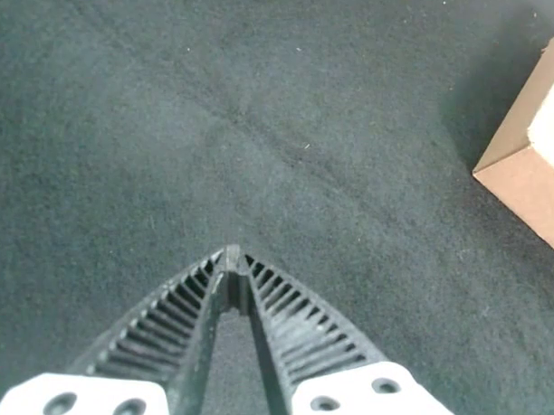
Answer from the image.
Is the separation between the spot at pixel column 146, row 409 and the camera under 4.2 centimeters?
No.

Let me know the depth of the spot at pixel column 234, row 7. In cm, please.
It's roughly 21.5 centimeters from the lens.

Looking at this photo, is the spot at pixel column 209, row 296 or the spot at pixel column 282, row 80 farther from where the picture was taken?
The spot at pixel column 282, row 80 is deeper.

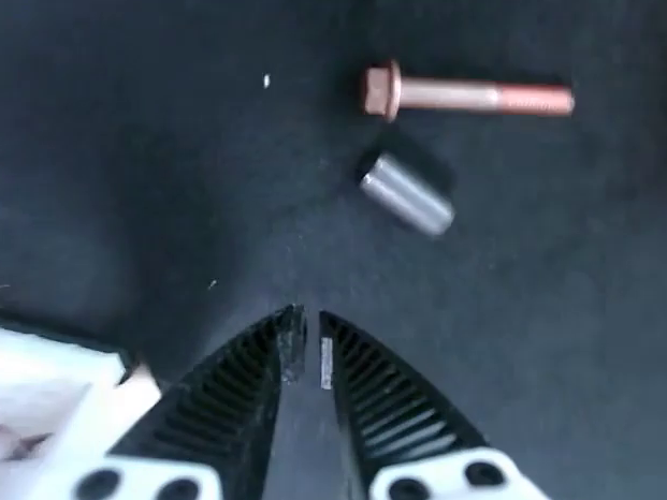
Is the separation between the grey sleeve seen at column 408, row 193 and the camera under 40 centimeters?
Yes.

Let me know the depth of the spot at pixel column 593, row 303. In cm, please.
It's roughly 23.4 centimeters from the lens.

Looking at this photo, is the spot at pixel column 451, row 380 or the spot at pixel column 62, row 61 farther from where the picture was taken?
The spot at pixel column 451, row 380 is deeper.

